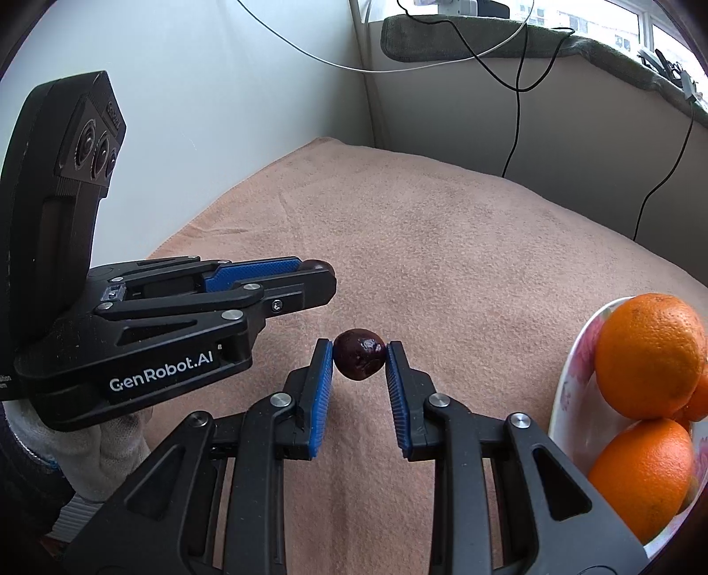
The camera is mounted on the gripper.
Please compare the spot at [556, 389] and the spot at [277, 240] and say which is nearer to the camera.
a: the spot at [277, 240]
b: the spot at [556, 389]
b

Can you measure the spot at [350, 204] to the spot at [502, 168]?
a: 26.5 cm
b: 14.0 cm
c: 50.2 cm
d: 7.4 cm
a

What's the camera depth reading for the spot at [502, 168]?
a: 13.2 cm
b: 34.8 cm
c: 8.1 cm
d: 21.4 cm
b

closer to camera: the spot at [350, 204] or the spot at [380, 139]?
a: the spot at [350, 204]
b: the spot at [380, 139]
a

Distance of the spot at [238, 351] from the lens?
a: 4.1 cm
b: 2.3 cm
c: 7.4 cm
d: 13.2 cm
c

